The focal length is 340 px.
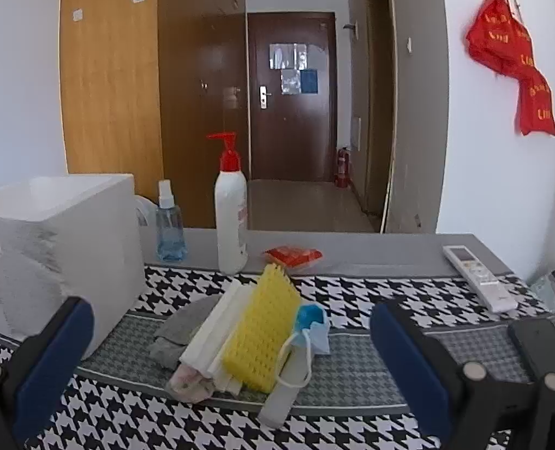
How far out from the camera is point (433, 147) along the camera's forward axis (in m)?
1.42

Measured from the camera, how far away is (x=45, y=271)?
242 millimetres

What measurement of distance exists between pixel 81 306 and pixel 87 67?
171.6cm

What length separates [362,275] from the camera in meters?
0.49

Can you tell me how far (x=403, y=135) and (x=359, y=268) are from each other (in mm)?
1632

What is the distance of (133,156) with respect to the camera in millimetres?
1498

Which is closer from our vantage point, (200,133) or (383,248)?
(383,248)

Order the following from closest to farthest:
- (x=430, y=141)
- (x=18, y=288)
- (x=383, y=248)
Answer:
(x=18, y=288), (x=383, y=248), (x=430, y=141)

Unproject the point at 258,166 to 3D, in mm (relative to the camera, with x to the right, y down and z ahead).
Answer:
(-222, -709, 4051)

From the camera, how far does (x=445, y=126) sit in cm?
126.4

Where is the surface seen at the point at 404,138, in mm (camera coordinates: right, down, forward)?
(775, -501, 1861)

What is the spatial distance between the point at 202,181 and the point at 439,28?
5.508ft

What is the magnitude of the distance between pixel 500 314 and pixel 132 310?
489 millimetres

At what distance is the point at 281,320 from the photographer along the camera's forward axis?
31.7 centimetres

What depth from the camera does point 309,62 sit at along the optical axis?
11.711ft

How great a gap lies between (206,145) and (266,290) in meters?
2.04

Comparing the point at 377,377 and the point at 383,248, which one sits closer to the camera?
the point at 377,377

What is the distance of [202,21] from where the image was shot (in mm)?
1877

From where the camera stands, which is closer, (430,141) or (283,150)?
(430,141)

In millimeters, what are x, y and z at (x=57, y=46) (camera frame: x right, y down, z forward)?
(-1117, -929, 1266)

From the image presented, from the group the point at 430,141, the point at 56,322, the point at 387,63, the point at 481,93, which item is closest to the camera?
the point at 56,322

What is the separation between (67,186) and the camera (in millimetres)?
380

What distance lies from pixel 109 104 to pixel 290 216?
1.87 meters
